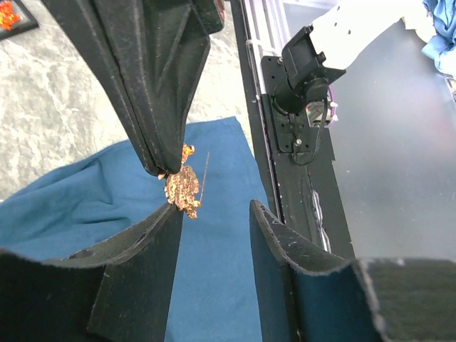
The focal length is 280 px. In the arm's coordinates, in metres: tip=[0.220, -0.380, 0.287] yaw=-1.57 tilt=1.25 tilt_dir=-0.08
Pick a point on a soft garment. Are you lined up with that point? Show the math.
Soft garment: at (86, 201)
Spot straight below the gripper: (179, 249)
Offset right in the picture: about -0.126 m
Offset up in the picture: about 0.054 m
Picture right, in the arm's axes = (cos(yaw), sin(yaw)) = (cos(-1.57), sin(-1.57)) = (0.001, -1.000)
Picture up, in the arm's axes = (-sin(yaw), cos(yaw)) = (1.000, 0.001)
Move = offset right * picture right + offset up * picture up = -0.126 * (0.001, -1.000) + 0.054 * (1.000, 0.001) = (0.054, 0.126) m
Target = tip + move = (0.220, -0.380) + (0.054, 0.126) = (0.274, -0.254) m
Distance to move = sqrt(0.054^2 + 0.126^2) = 0.137 m
Lined up (within 0.02 m)? 0.137 >= 0.02, so no
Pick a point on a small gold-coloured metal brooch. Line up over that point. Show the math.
Small gold-coloured metal brooch: at (182, 184)
Spot straight below the gripper: (179, 249)
Offset right in the picture: about -0.019 m
Offset up in the picture: about 0.006 m
Picture right, in the arm's axes = (cos(yaw), sin(yaw)) = (cos(-1.57), sin(-1.57)) = (0.001, -1.000)
Picture up, in the arm's axes = (-sin(yaw), cos(yaw)) = (1.000, 0.001)
Move = offset right * picture right + offset up * picture up = -0.019 * (0.001, -1.000) + 0.006 * (1.000, 0.001) = (0.006, 0.019) m
Target = tip + move = (0.220, -0.380) + (0.006, 0.019) = (0.226, -0.361) m
Distance to move = sqrt(0.006^2 + 0.019^2) = 0.01992 m
Lined up before moving (within 0.02 m)? 0.01992 < 0.02, so yes
